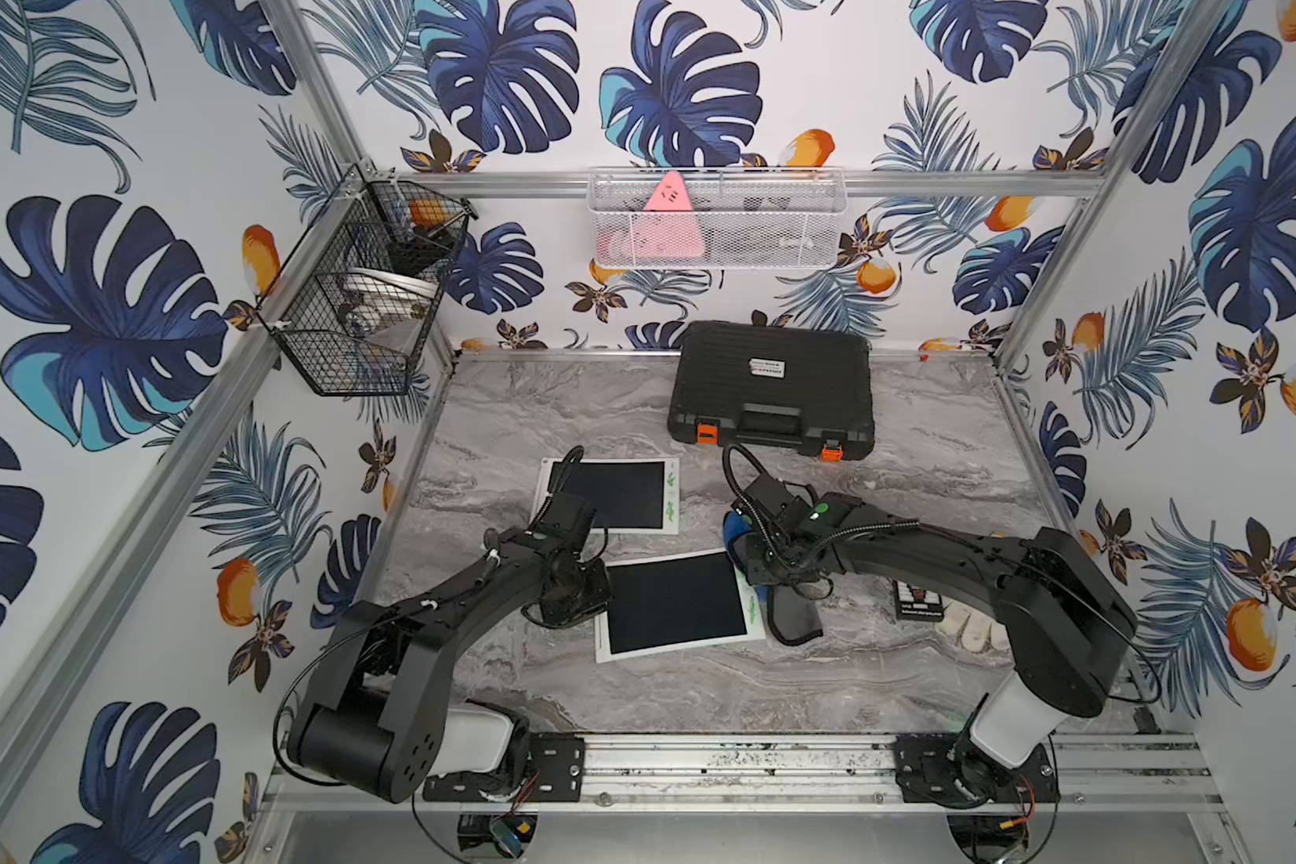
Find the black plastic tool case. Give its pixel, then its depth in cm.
(754, 385), 110.9 cm
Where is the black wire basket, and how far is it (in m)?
(356, 312), 0.847 m
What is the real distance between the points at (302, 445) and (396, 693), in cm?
54.4
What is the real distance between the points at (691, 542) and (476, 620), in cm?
48.8
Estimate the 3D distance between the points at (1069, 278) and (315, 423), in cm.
126.4
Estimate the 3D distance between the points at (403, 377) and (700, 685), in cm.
58.9
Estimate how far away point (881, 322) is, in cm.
122.3
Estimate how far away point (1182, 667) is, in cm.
81.0
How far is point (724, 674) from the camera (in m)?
0.841
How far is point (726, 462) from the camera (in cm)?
72.7
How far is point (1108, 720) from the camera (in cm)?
80.4
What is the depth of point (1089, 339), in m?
1.004
